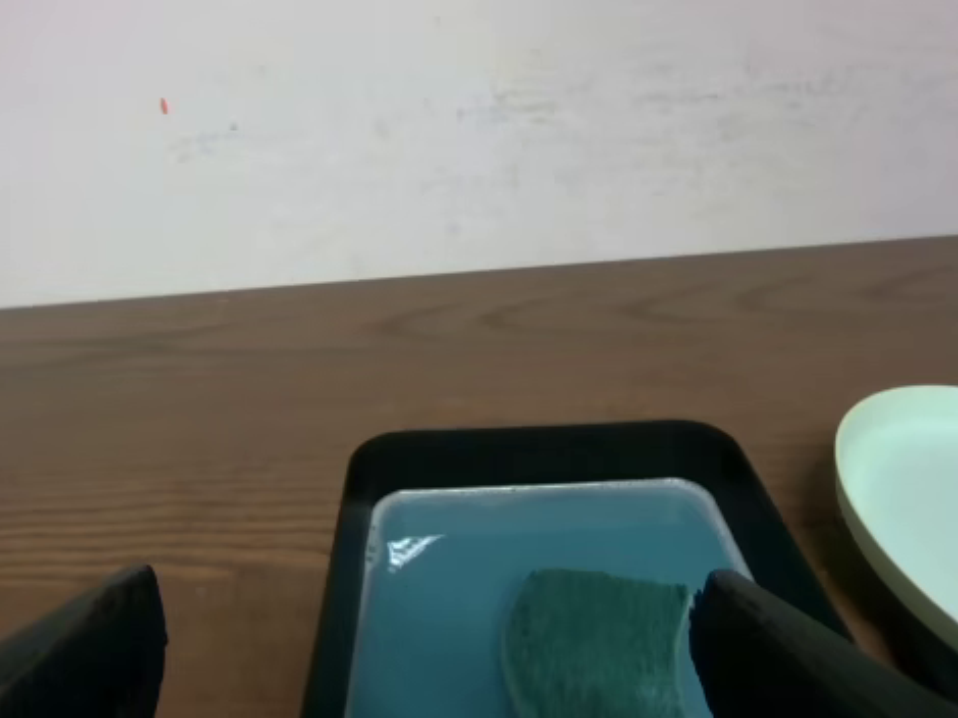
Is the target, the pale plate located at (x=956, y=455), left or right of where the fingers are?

right

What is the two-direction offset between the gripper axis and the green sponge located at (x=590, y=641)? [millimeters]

59 mm right, then 124 mm down

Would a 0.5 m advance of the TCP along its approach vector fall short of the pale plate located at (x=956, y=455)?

no

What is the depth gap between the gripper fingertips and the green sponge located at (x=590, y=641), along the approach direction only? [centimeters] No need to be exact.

10 cm

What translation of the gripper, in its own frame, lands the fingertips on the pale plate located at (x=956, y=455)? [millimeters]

253 mm right, then 103 mm down, then 194 mm forward

